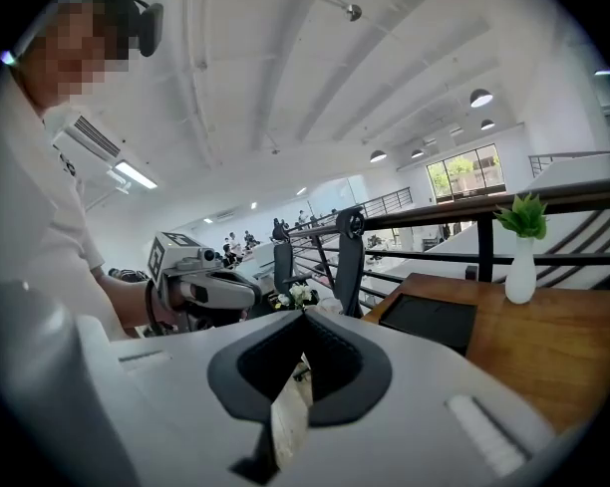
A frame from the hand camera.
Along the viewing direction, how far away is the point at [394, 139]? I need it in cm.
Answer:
About 527.6 centimeters
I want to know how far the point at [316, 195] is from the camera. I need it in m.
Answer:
About 5.852 meters
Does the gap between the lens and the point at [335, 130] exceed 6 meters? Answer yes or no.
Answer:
No
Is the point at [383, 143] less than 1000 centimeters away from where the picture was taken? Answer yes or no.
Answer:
Yes
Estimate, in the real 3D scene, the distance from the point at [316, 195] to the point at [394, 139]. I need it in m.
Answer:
About 4.414 meters
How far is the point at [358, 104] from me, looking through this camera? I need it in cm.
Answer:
About 318.8 centimeters
